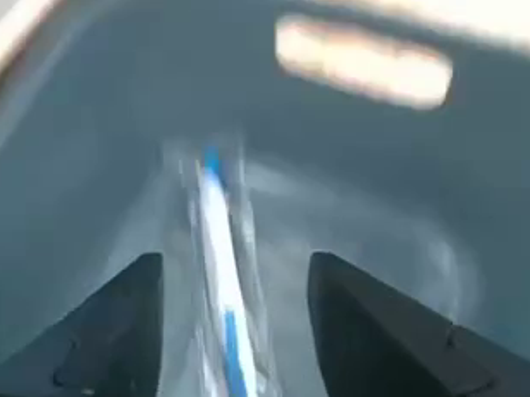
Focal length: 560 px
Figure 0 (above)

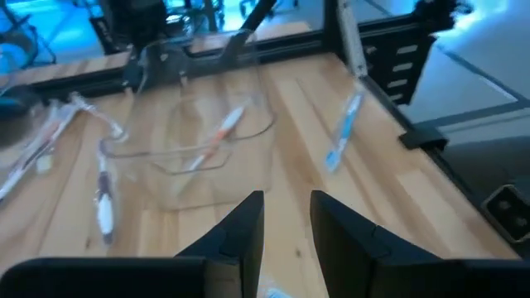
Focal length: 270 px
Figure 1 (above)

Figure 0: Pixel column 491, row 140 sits 15.6 cm from the camera.
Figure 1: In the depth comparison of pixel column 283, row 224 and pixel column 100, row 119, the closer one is pixel column 283, row 224.
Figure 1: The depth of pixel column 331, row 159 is 34.1 cm.
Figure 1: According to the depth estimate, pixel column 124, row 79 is 50.4 cm from the camera.
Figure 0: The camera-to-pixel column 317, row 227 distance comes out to 19.1 cm.
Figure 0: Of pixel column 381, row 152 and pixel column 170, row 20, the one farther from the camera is pixel column 381, row 152.
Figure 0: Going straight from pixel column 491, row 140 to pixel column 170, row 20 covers 9.2 cm.
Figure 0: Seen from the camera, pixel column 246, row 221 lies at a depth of 18.8 cm.
